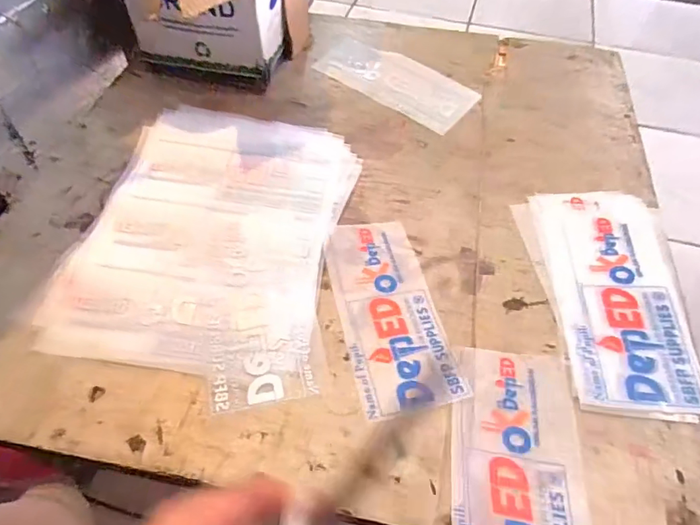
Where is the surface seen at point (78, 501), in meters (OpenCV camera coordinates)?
(-0.222, 0.195, 0.392)

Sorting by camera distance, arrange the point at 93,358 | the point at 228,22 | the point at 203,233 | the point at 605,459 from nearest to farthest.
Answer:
1. the point at 605,459
2. the point at 93,358
3. the point at 203,233
4. the point at 228,22

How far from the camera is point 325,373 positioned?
458mm

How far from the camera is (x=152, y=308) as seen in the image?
48.6 centimetres

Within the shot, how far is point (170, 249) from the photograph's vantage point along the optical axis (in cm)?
53.1

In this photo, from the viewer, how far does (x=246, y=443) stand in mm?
410

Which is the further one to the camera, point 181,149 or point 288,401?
point 181,149

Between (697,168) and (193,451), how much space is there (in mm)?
1416

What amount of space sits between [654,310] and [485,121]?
34.0 centimetres

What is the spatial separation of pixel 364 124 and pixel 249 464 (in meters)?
0.470

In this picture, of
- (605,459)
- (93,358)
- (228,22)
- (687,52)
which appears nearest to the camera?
(605,459)

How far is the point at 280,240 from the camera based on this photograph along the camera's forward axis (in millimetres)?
545

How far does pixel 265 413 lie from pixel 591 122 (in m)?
0.573

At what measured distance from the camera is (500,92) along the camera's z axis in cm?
72.3

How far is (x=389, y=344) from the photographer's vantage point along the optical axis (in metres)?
0.479

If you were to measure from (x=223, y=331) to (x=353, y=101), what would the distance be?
40.1 centimetres

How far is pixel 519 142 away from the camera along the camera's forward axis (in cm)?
64.9

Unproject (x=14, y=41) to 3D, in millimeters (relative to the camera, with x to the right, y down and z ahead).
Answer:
(-422, -278, 601)

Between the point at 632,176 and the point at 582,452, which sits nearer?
the point at 582,452

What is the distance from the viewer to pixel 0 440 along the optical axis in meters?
0.411

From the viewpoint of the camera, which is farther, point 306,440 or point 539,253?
point 539,253

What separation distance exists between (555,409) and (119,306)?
1.423 ft

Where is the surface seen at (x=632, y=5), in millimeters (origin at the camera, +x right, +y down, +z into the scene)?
(982, -892, 1655)
